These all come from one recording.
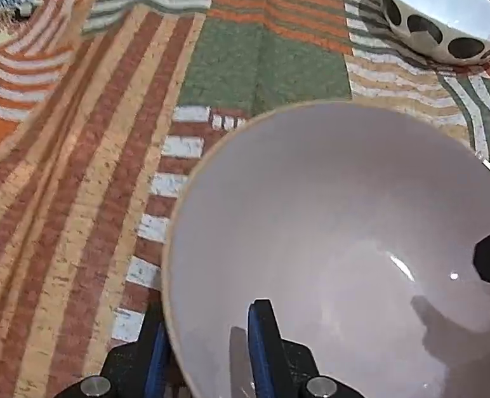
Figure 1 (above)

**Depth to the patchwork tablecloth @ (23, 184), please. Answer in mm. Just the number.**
191

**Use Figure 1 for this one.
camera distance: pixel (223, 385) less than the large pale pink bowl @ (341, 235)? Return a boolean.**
true

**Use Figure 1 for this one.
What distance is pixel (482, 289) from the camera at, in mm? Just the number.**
150

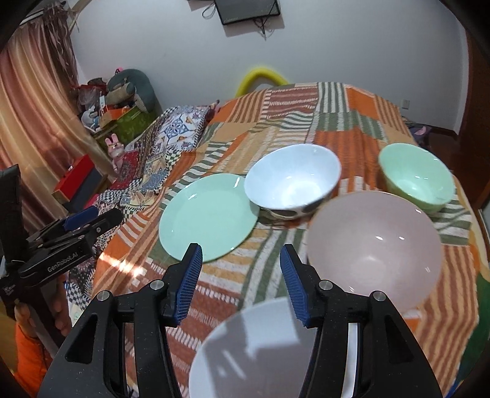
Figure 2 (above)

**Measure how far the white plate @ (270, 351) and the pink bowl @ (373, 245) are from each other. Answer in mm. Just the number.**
167

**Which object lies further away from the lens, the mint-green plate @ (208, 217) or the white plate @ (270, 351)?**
mint-green plate

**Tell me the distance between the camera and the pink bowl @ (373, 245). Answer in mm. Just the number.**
181

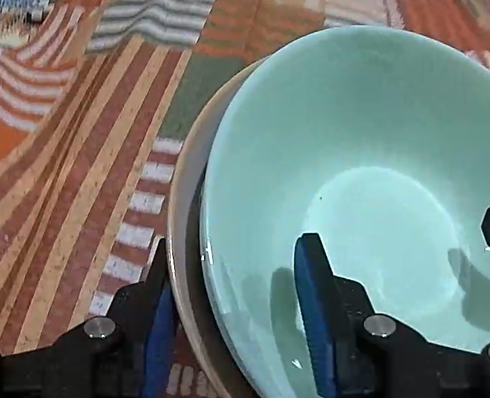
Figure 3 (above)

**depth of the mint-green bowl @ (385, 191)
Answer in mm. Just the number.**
159

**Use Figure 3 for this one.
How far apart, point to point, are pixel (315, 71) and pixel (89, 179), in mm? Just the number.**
166

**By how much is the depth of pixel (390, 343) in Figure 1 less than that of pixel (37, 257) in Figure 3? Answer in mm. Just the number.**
56

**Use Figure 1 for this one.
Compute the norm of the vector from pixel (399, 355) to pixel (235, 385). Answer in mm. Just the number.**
81

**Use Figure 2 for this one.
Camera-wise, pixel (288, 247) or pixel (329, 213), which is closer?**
pixel (288, 247)

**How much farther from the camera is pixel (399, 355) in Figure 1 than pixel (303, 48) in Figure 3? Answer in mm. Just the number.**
25

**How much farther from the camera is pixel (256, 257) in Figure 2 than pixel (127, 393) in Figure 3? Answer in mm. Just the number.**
160

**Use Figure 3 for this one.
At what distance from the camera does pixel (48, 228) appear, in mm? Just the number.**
219

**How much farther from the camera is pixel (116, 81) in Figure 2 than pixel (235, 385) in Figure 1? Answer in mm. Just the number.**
1025

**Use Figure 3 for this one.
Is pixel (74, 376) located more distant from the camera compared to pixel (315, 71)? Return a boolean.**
false

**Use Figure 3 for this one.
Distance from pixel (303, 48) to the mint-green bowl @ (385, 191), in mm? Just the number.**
68

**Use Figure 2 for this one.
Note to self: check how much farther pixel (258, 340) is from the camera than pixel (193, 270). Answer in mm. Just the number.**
59

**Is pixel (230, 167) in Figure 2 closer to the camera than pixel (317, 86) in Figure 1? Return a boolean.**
false

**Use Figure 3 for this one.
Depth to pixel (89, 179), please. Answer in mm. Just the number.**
244

